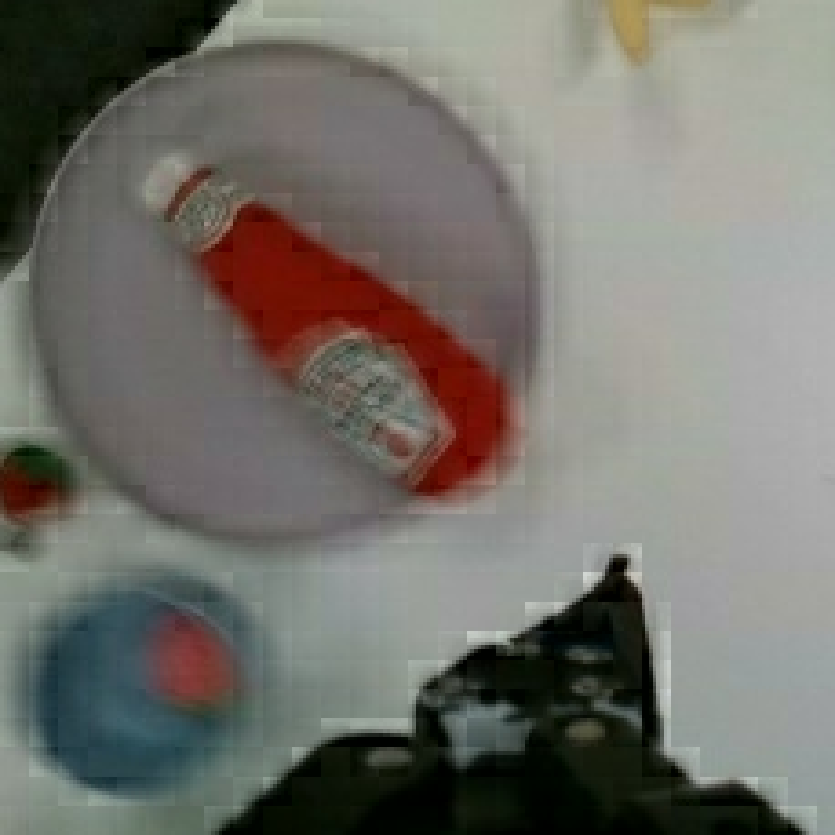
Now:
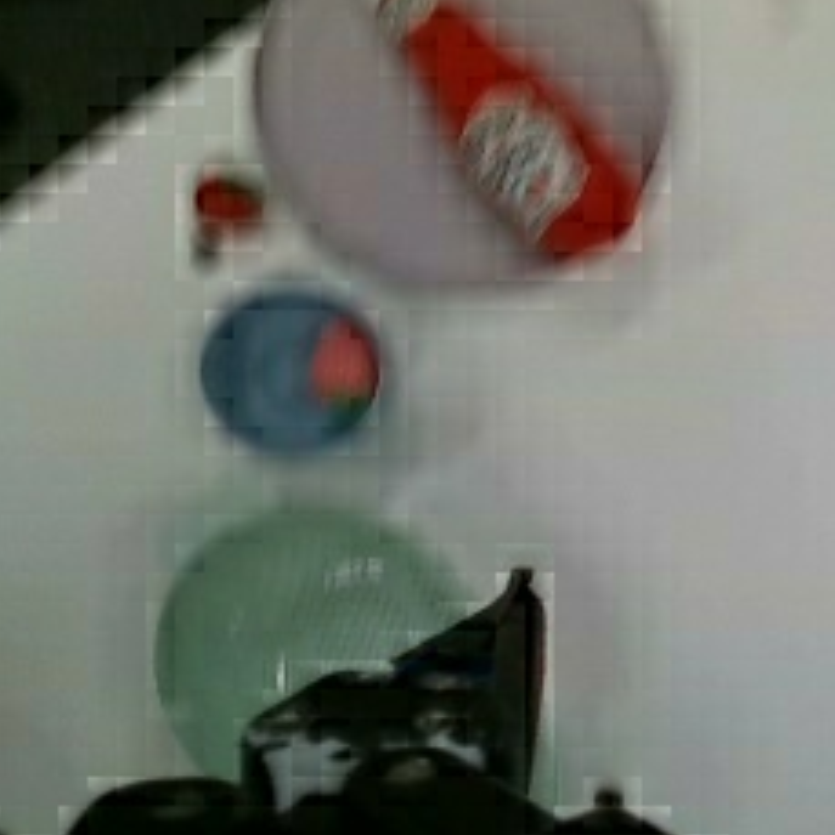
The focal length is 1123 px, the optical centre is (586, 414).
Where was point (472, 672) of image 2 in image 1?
on the gripper
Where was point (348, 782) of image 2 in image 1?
on the gripper
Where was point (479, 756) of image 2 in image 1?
on the gripper
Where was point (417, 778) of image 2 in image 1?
on the gripper
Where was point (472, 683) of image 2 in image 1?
on the gripper
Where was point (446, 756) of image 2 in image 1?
on the gripper
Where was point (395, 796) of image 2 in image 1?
on the gripper
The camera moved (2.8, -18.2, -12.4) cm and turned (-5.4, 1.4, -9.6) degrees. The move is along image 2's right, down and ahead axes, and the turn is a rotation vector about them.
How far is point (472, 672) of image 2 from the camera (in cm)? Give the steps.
Match in image 1: it moves with the camera, so can't triangulate
Depth by eye ≈ 12.5 cm
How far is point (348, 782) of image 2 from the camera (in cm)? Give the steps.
Match in image 1: it moves with the camera, so can't triangulate
Depth by eye ≈ 10.4 cm
